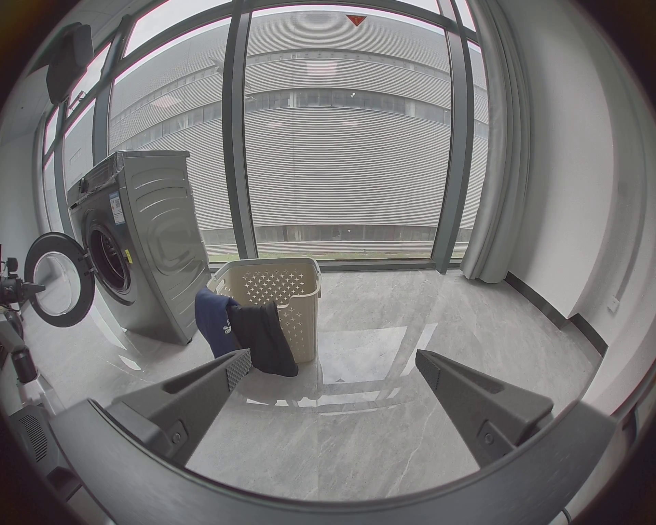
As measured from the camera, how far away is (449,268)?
1353 mm

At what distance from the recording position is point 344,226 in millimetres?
1259

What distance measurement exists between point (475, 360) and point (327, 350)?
2.222 ft

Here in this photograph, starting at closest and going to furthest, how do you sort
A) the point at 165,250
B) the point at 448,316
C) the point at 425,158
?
the point at 165,250, the point at 448,316, the point at 425,158

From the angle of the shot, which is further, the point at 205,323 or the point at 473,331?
the point at 473,331

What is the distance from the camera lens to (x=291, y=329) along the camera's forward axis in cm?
55.1

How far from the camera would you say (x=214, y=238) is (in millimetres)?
1225

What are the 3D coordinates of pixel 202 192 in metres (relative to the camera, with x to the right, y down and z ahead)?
(-0.896, -0.495, 1.056)

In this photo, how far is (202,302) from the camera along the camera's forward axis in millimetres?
451

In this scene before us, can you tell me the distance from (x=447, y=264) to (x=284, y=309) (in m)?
1.324

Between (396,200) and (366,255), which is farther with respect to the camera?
(366,255)

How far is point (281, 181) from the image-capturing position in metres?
1.086

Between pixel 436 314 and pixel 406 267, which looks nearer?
pixel 436 314

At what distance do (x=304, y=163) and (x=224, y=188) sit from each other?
57.1 centimetres

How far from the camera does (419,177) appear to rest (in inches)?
43.73

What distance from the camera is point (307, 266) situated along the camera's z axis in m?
0.706

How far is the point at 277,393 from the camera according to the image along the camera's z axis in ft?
1.737

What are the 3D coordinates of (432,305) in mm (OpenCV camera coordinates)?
(625, 261, 959)

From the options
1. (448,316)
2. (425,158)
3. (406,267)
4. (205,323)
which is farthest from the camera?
(406,267)

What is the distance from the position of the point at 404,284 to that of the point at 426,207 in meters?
0.619

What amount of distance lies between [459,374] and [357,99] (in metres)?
1.342

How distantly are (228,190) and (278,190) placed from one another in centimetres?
32.2

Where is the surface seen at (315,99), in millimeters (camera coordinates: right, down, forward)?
(-75, -1002, 850)
